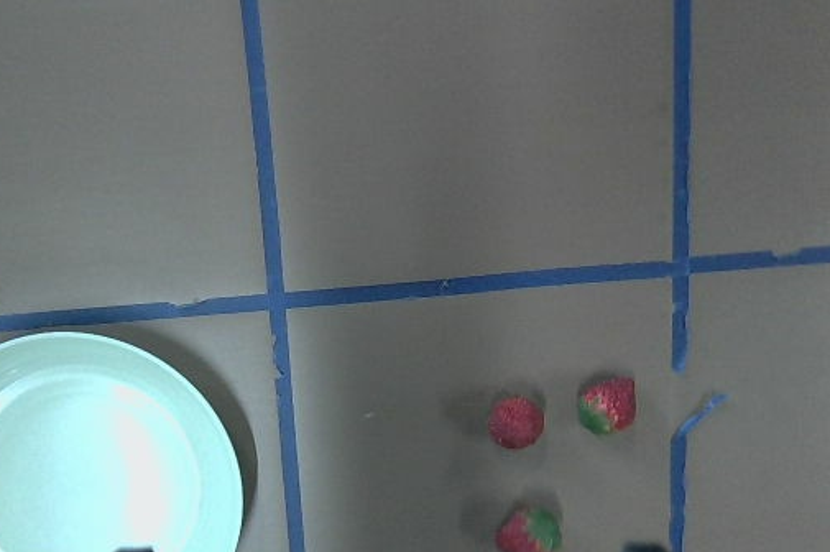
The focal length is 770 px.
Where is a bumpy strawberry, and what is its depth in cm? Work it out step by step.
Pixel: (607, 401)
Edge pixels: (579, 405), (635, 405)
Apparent size = 635 - 579 = 56 px
Physical size: about 3.1 cm
Depth = focal length * physical size / apparent size = 770 * 3.1 / 56 = 42.6 cm
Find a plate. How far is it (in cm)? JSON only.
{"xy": [66, 447], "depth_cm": 46.5}
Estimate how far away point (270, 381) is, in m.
0.463
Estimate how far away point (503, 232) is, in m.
0.447
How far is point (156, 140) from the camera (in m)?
0.437
